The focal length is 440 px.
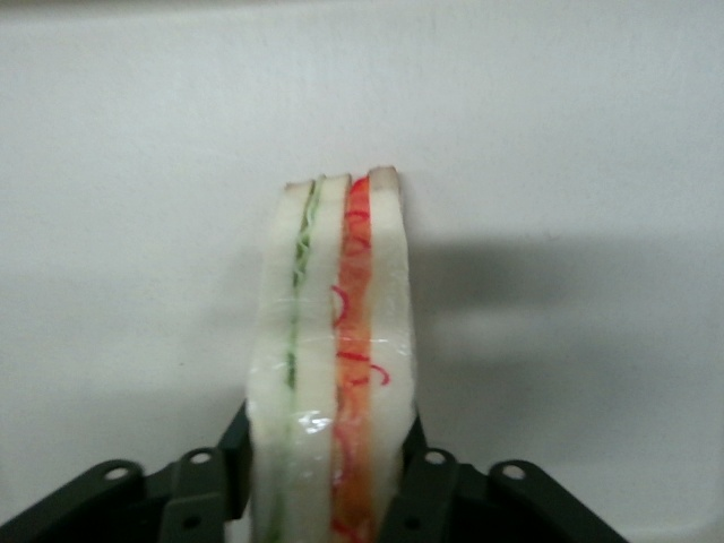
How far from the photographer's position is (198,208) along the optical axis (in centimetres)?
18.6

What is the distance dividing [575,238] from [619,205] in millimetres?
23

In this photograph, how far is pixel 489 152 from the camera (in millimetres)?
182

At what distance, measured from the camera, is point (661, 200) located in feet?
0.611

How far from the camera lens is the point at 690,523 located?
0.216 metres

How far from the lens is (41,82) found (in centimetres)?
17.6

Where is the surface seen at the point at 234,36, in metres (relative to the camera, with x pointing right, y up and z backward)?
(-0.052, 0.096, -0.173)

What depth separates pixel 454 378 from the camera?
0.659 feet

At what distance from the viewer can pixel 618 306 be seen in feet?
0.639

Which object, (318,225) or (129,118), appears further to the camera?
(129,118)

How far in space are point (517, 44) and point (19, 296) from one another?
0.779 ft

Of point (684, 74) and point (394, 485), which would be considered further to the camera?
point (684, 74)

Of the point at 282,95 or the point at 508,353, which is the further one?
the point at 508,353

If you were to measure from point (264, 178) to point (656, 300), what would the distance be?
0.592ft

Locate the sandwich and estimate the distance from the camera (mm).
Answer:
[334, 373], 130 mm

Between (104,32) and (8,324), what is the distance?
0.435ft

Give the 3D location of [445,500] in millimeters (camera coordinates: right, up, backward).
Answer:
(17, -47, -93)

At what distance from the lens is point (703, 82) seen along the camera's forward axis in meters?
0.177
